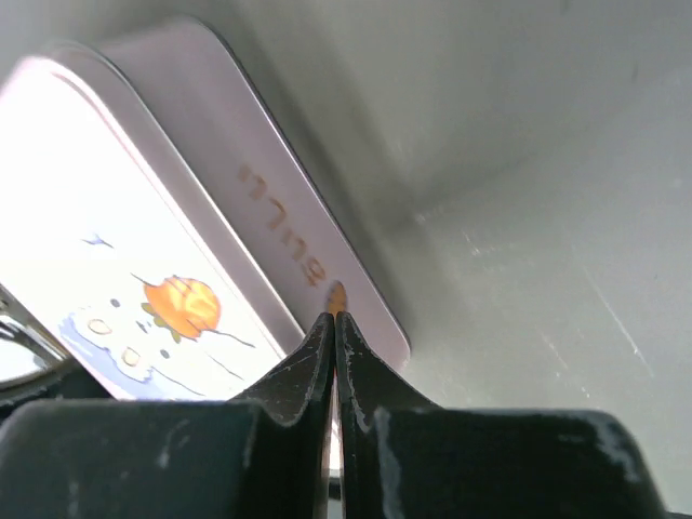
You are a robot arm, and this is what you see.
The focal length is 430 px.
**Question:** The point at 252,255 — depth? Give it in cm.
**Answer:** 13.8

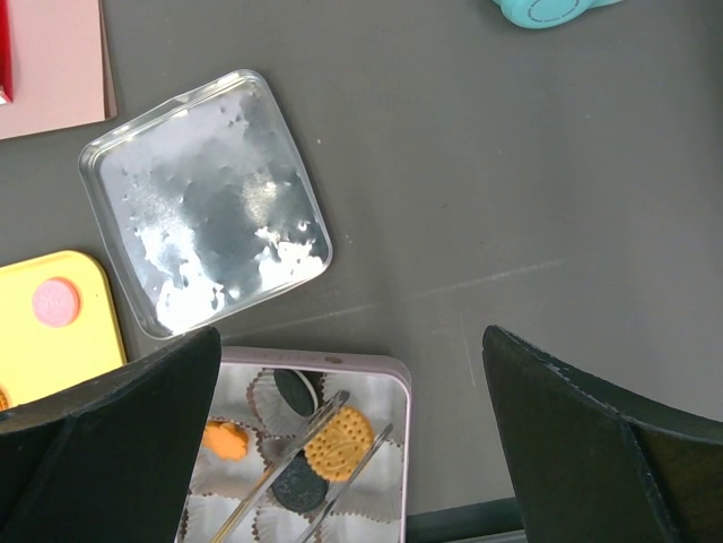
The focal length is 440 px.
**Question:** The point at 60,28 — depth? Give it in cm.
**Answer:** 39.1

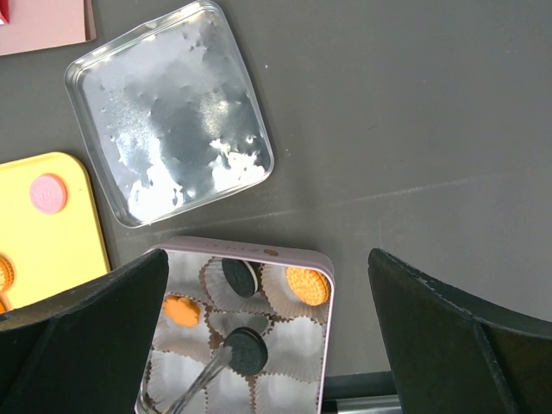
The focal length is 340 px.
**Question:** The point at 295,339 — depth? Give it in cm.
**Answer:** 34.9

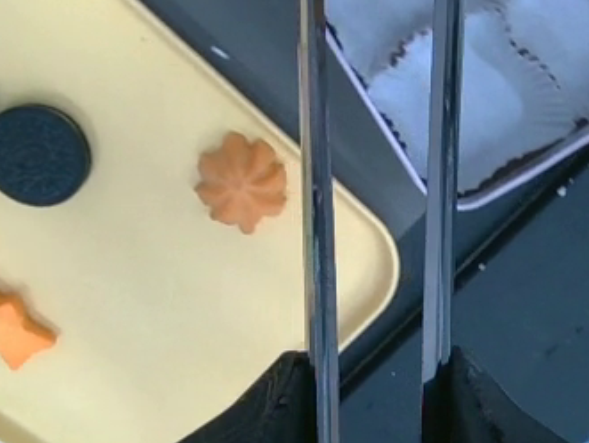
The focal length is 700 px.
**Question:** The point at 365,370 — depth? Give it in cm.
**Answer:** 35.9

